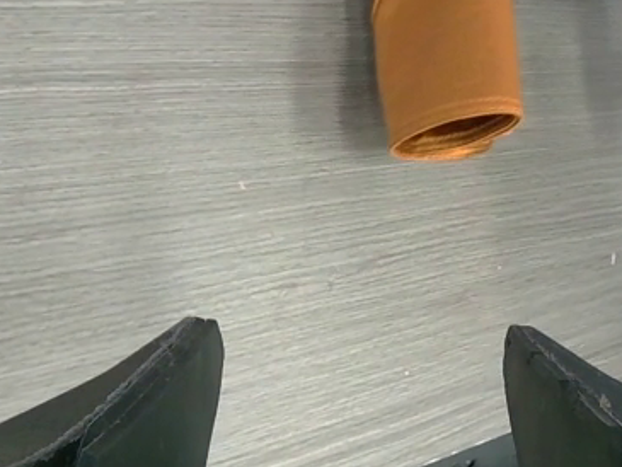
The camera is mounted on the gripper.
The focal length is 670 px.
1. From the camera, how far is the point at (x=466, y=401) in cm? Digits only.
40.2
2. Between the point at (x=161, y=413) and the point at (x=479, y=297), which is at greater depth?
point at (x=479, y=297)
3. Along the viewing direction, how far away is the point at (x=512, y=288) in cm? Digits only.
42.1
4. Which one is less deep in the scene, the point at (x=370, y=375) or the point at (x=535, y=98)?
point at (x=370, y=375)
